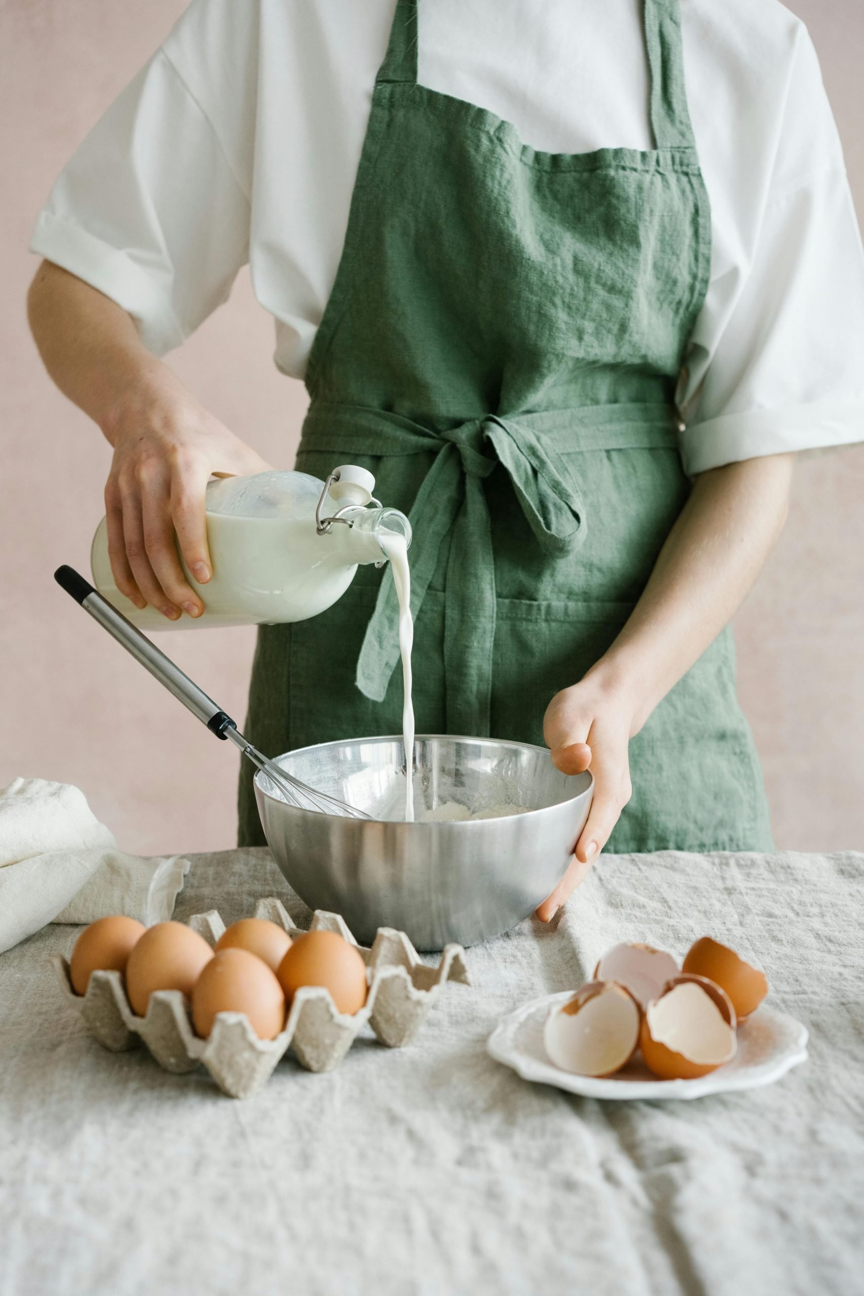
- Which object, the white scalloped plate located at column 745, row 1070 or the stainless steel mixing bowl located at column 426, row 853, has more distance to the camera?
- the stainless steel mixing bowl
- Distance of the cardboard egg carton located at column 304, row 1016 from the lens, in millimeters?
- 806 mm
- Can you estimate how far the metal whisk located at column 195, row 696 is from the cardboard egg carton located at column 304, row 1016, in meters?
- 0.282 m
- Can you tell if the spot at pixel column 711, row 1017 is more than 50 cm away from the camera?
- yes
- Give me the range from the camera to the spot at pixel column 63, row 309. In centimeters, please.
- 122.7 cm
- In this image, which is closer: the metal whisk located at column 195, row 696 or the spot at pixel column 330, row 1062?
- the spot at pixel column 330, row 1062
